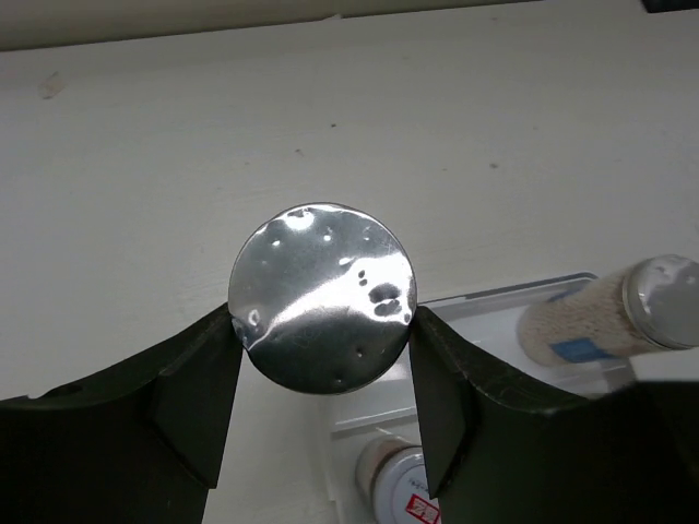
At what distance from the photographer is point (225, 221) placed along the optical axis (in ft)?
1.354

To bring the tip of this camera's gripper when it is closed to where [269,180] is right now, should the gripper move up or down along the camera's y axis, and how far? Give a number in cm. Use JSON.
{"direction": "up", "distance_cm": 10.2}

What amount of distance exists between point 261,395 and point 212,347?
0.277 meters

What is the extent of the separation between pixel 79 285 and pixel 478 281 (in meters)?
0.371

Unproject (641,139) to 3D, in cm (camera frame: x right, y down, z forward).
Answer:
(34.3, -14.5, 48.4)

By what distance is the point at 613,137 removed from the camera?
48.2 cm

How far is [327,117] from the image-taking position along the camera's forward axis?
458 mm

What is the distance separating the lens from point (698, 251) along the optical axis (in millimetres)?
446

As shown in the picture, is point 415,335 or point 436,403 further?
point 415,335

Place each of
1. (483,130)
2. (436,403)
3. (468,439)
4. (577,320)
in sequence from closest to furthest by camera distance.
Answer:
(468,439) < (436,403) < (577,320) < (483,130)

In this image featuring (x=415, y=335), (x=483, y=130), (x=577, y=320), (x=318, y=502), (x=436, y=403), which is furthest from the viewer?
(x=483, y=130)

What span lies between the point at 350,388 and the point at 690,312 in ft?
0.800

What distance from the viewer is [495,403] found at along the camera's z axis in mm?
64

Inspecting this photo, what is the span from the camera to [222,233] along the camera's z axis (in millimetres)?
409

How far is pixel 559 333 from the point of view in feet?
1.101

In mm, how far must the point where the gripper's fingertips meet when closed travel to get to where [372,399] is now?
241

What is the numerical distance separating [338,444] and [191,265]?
0.675 feet

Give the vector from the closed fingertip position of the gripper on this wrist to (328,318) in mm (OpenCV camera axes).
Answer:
(1, -1, -22)

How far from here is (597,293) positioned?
29.3 cm

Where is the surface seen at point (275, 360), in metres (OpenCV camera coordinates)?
(-0.019, 0.028, 0.126)

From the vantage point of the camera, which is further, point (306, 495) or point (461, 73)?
point (461, 73)

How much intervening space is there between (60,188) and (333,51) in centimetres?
32.1

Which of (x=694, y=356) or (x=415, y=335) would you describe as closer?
(x=415, y=335)

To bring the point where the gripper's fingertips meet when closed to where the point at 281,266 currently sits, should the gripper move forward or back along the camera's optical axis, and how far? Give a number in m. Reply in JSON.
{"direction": "back", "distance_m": 0.021}

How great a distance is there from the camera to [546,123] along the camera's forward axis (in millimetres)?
480

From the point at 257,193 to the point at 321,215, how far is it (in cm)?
30.6

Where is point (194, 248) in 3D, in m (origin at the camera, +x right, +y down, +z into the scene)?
(-0.137, -0.017, 0.402)
